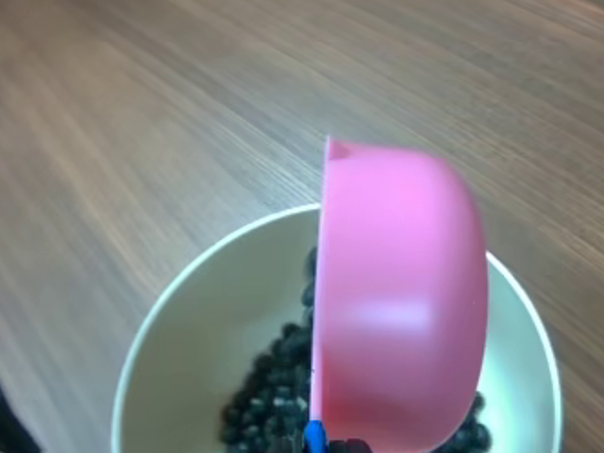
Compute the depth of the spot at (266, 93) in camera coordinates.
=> 46.6 cm
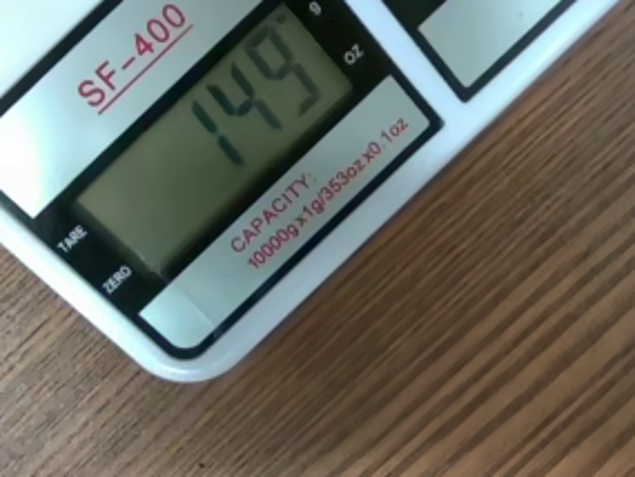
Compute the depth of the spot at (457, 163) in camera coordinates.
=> 15.7 cm
